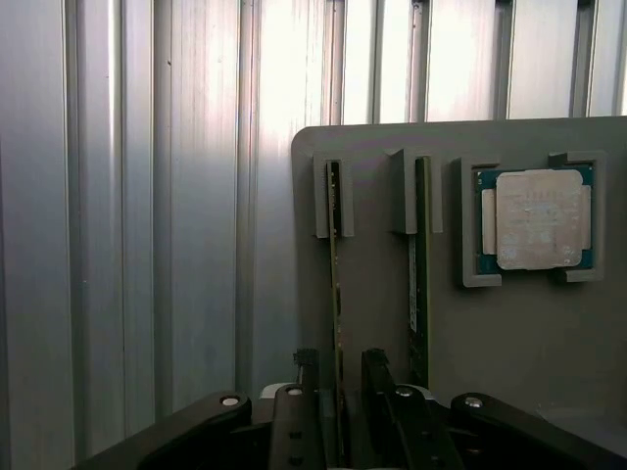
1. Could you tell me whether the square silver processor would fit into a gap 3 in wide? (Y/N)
Y.
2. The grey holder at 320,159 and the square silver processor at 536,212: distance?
That's roughly 3.8 in.
